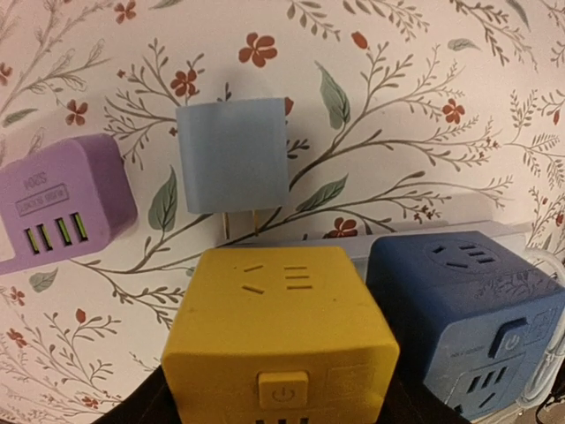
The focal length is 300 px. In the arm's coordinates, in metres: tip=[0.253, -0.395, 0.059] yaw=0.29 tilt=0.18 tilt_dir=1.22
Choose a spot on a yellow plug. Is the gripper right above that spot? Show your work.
Yellow plug: at (281, 339)
Where the gripper would land: (267, 275)
Error right in the picture ≈ -0.002 m
Error up in the picture ≈ 0.029 m (measured parallel to the ground, though from here the point appears below the landing spot)
Picture right, in the arm's axes = (cos(yaw), sin(yaw)) = (cos(0.29), sin(0.29)) = (0.958, 0.286)
Picture up, in the arm's axes = (-sin(yaw), cos(yaw)) = (-0.286, 0.958)
Move = error right * picture right + error up * picture up = -0.002 * (0.958, 0.286) + 0.029 * (-0.286, 0.958) = (-0.010, 0.027) m
Goal = tip + move = (0.253, -0.395) + (-0.010, 0.027) = (0.243, -0.368) m
Length of the move = sqrt((-0.010)^2 + 0.027^2) = 0.029 m
Lined up (within 0.02 m)? 0.029 >= 0.02, so no
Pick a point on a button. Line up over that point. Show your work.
Button: at (283, 390)
Where the gripper would land: (267, 275)
Error right in the picture ≈ -0.003 m
Error up in the picture ≈ 0.019 m (measured parallel to the ground, though from here the point appears below the landing spot)
Picture right, in the arm's axes = (cos(yaw), sin(yaw)) = (cos(0.29), sin(0.29)) = (0.958, 0.286)
Picture up, in the arm's axes = (-sin(yaw), cos(yaw)) = (-0.286, 0.958)
Move = error right * picture right + error up * picture up = -0.003 * (0.958, 0.286) + 0.019 * (-0.286, 0.958) = (-0.008, 0.017) m
Goal = tip + move = (0.253, -0.395) + (-0.008, 0.017) = (0.245, -0.378) m
Length of the move = sqrt((-0.008)^2 + 0.017^2) = 0.019 m
Already lined up (within 0.02 m)? 0.019 < 0.02, so yes
